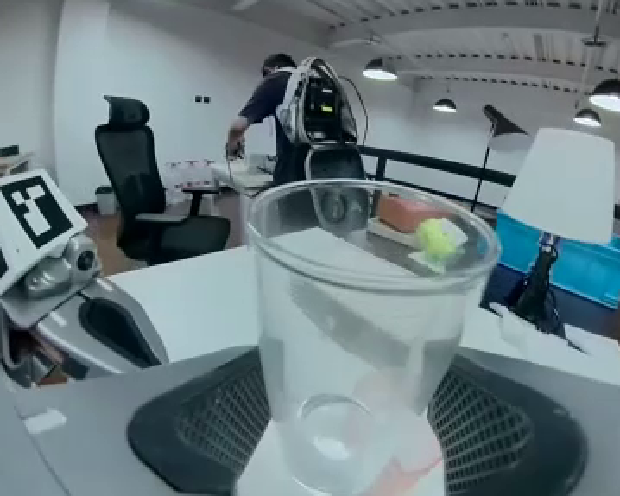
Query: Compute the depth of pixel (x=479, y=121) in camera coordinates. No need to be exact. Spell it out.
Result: four hundred twenty-two centimetres
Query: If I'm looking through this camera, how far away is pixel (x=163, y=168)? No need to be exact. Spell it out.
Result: three hundred twenty-four centimetres
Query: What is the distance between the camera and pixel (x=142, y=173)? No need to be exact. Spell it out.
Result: one hundred thirty-three centimetres
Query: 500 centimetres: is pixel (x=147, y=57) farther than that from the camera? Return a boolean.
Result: false
